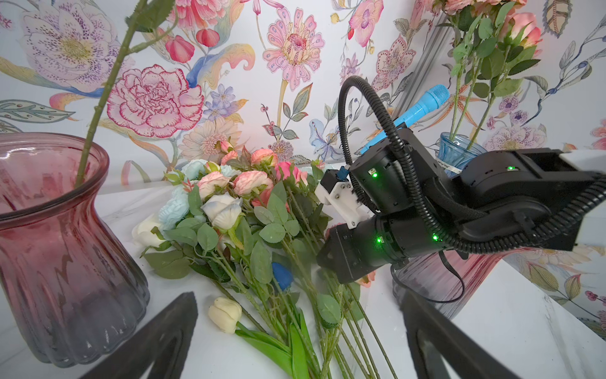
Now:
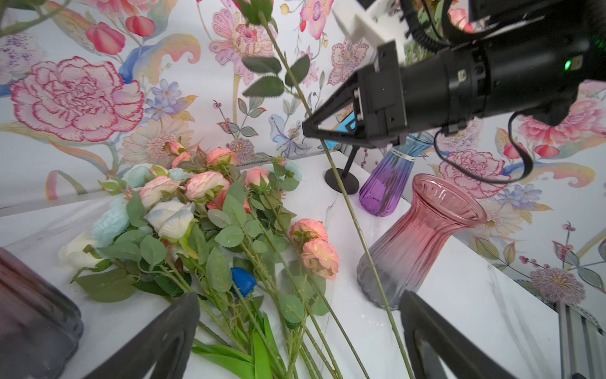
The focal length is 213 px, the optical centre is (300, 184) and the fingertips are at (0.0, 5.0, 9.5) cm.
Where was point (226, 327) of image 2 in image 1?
[266, 316]
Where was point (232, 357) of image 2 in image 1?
[272, 345]
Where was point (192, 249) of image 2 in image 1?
[239, 240]
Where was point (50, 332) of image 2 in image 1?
[129, 295]
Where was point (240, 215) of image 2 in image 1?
[282, 213]
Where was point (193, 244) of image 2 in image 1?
[240, 236]
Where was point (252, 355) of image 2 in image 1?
[290, 346]
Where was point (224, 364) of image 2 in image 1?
[264, 350]
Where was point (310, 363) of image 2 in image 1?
[343, 365]
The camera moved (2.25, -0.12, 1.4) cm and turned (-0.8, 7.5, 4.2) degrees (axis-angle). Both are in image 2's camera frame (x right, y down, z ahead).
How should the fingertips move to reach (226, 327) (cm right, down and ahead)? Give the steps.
Same point in image 1: (266, 316)
Lens distortion: small
Corrected for the turn = (266, 316) rotated by (0.8, -7.5, -4.2) degrees = (247, 319)
Parallax in x = 247 - 226 = 21 px
Pixels from centre = 247 - 300 = -53 px
Depth = (focal length * move right - pixels from centre * move ahead) / parallax = (213 * 2.25 - (-53) * 1.4) / 21 = (479.25 - (-74.2)) / 21 = 553.45 / 21 = 26.4 cm
Right of the camera: about -9.1 cm
Down from the camera: about 16.6 cm
From the fingertips = (right, down, depth) - fingertips = (-9.1, 16.6, 26.4) - (0.0, 5.0, 9.5) = (-9.1, 11.6, 16.9) cm
Is that point where the fingertips would close? no
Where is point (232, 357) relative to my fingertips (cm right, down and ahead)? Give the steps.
Same point in image 1: (272, 345)
Lens distortion: small, but non-square pixels can throw off triangulation
Estimated depth: about 24.5 cm
Right of the camera: about -7.8 cm
Down from the camera: about 18.7 cm
From the fingertips = (right, down, depth) - fingertips = (-7.8, 18.7, 24.5) - (0.0, 5.0, 9.5) = (-7.8, 13.7, 15.0) cm
Is that point where the fingertips would close? no
